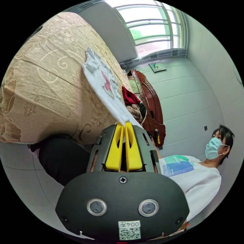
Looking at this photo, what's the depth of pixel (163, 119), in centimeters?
146.5 cm.
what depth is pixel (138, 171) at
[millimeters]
61 mm.
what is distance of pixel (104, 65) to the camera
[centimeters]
50.1 cm.
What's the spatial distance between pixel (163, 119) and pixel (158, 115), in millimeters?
151 mm.
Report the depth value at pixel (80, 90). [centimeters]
24.8 cm.
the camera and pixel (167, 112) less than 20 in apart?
Nope.
